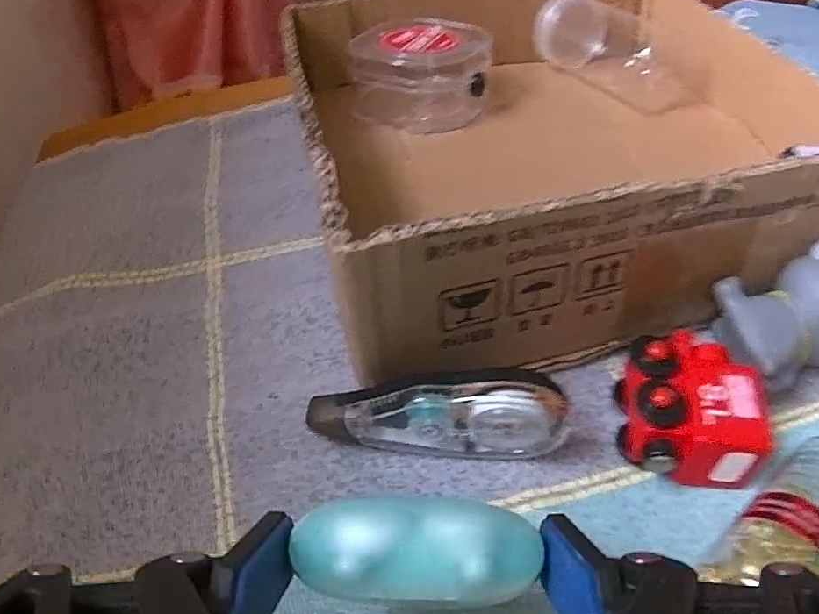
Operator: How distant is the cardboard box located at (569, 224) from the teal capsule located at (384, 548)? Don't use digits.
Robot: five inches
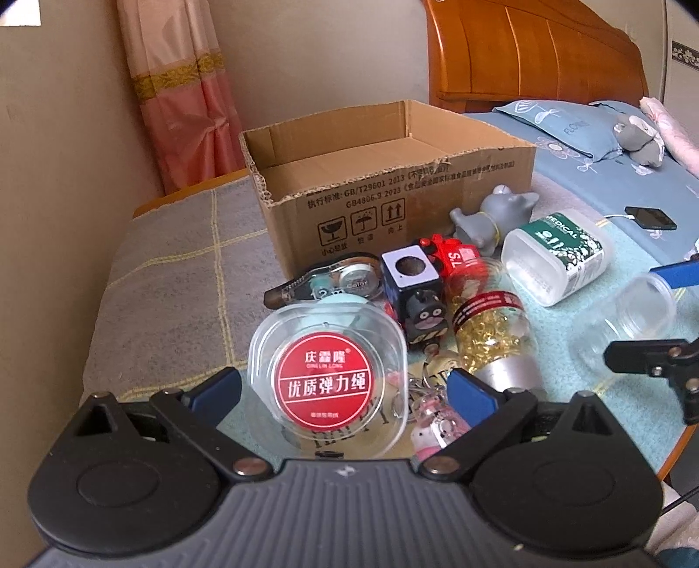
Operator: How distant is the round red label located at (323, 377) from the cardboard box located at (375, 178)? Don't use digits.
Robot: five inches
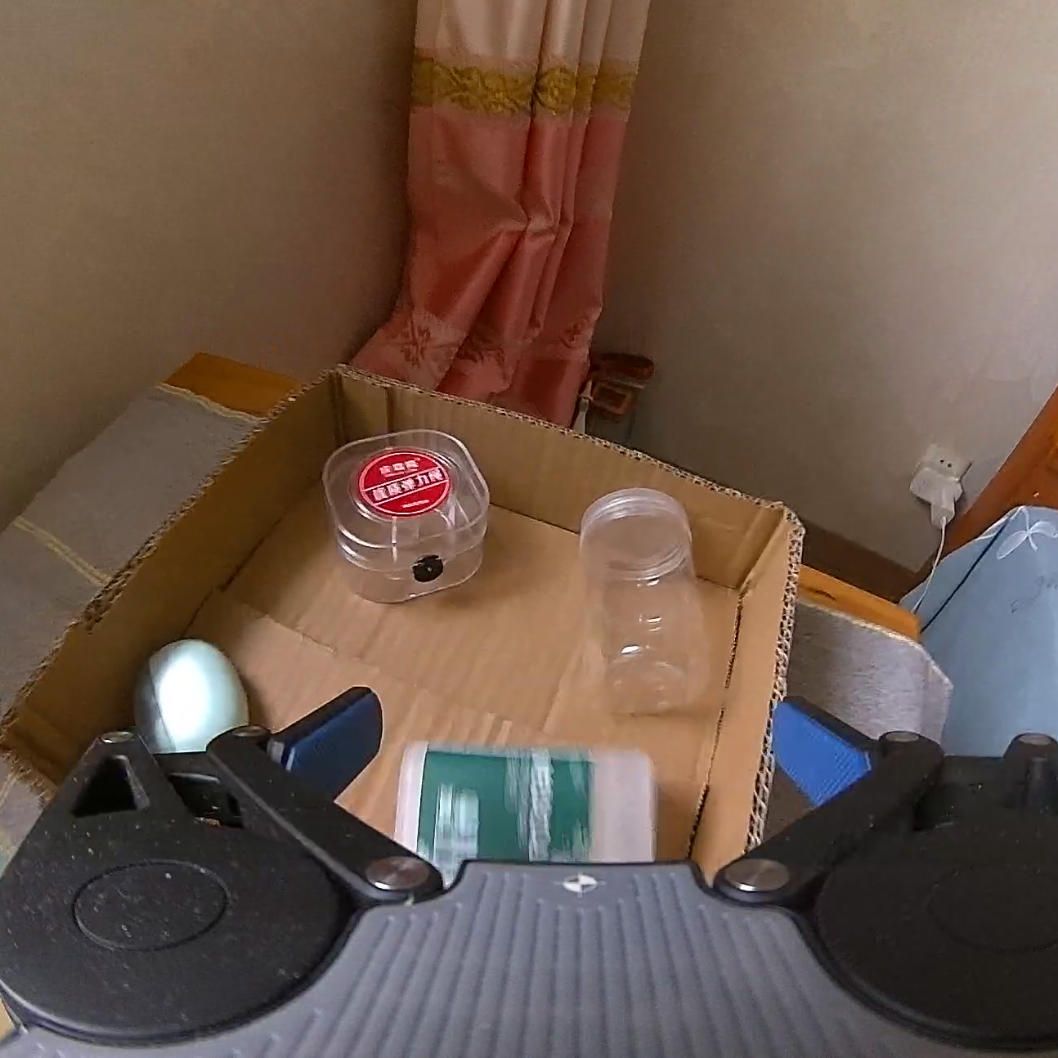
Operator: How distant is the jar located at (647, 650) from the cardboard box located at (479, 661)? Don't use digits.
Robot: three inches
